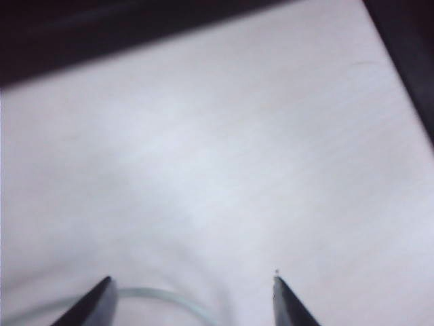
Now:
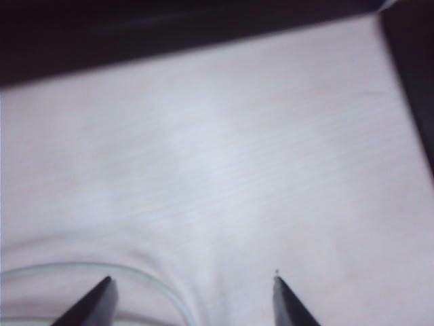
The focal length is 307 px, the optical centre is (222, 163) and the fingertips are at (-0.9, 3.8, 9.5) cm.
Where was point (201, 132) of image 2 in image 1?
[193, 129]
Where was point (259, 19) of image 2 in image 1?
out of view
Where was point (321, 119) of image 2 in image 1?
[316, 99]
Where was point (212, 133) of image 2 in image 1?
[205, 129]
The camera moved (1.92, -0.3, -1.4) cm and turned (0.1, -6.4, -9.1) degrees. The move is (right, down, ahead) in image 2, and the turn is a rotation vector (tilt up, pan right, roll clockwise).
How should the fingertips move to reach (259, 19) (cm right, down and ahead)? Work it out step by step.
Same point in image 1: out of view, so can't triangulate
Depth by eye ≈ 16.3 cm
Right of the camera = (x − centre x) × depth / focal length = (259 − 222) × 16.3 / 307 = 2.0 cm
Down from the camera = (y − centre y) × depth / focal length = (19 − 163) × 16.3 / 307 = -7.6 cm
Offset = (right, down, depth) − fingertips = (2.0, -7.6, 16.3) − (-0.9, 3.8, 9.5) = (2.9, -11.4, 6.8) cm
Between the fingers? no
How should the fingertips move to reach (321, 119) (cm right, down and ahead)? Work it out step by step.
Same point in image 1: (316, 99)
Lens distortion: small
Corrected for the turn = (316, 99) rotated by (-0.1, 6.4, 9.1) degrees = (364, 116)
Disparity in x = 364 − 321 = 43 px
Pixels from centre = 364 − 222 = 142 px
Depth = (focal length × move right − pixels from centre × move ahead) / disparity = (307 × 1.92 − 142 × (-1.4)) / 43 = (589.44 − (-198.8)) / 43 = 788.24 / 43 = 18.3 cm
Right of the camera = (x − centre x) × depth / focal length = (321 − 222) × 18.3 / 307 = 5.9 cm
Down from the camera = (y − centre y) × depth / focal length = (119 − 163) × 18.3 / 307 = -2.6 cm
Offset = (right, down, depth) − fingertips = (5.9, -2.6, 18.3) − (-0.9, 3.8, 9.5) = (6.8, -6.4, 8.8) cm
Between the fingers? no
